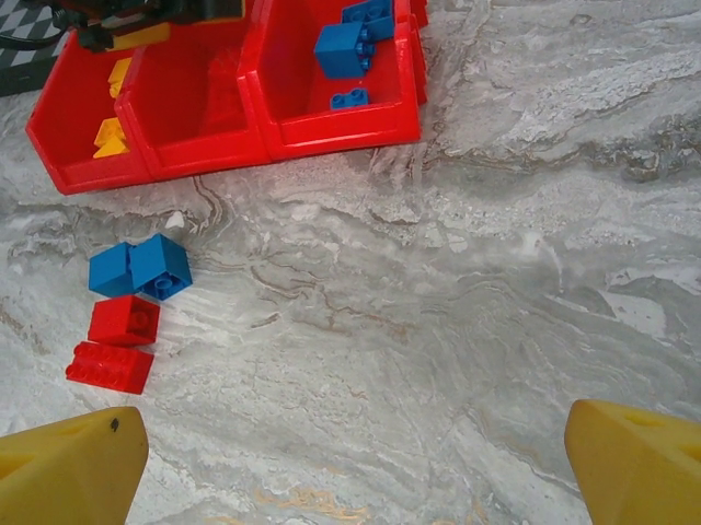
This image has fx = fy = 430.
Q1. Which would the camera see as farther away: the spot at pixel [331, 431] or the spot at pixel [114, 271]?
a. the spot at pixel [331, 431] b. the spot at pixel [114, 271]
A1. b

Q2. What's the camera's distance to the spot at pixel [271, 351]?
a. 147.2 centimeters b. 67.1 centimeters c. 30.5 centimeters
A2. c

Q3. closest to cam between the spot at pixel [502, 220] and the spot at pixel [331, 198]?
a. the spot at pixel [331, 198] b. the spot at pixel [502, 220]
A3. b

